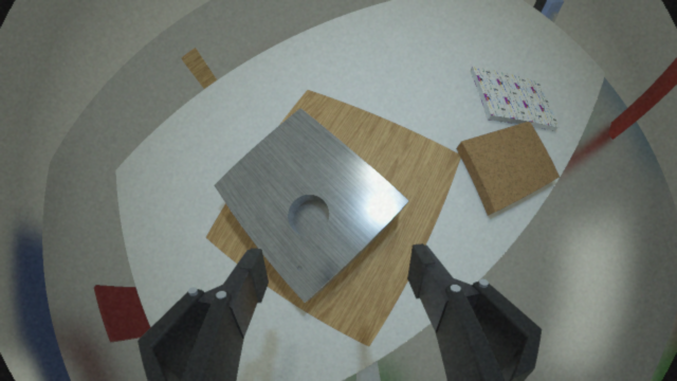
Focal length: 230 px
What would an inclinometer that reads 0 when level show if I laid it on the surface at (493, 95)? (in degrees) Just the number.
0
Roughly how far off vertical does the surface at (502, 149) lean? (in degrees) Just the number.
90
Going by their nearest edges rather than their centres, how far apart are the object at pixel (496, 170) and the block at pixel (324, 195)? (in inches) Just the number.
5.9
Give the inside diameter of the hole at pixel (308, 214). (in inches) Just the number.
2.1
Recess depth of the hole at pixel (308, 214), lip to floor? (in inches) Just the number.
1.1
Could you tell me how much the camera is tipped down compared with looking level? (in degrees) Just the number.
71
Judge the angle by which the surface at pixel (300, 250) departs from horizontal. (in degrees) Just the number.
0
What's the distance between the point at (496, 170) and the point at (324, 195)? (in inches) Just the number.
11.7
